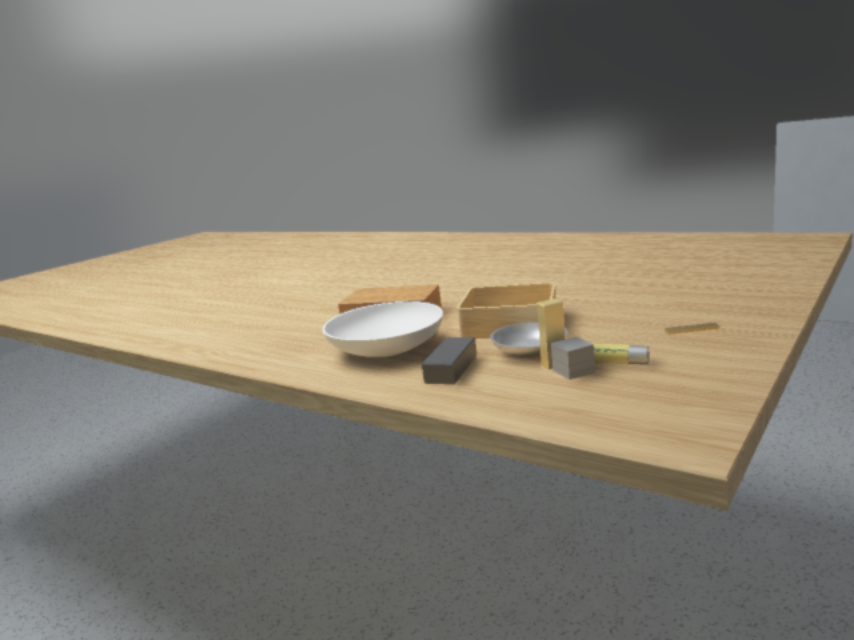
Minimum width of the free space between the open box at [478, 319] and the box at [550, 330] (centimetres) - 9.1 cm
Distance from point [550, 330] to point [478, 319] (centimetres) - 15.4 cm
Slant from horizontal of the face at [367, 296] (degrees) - 1 degree
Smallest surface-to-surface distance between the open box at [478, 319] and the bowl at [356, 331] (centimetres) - 2.1 cm
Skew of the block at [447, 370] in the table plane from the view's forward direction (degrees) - 23 degrees
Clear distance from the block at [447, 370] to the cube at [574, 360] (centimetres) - 10.2 cm
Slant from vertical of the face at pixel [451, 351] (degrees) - 89 degrees
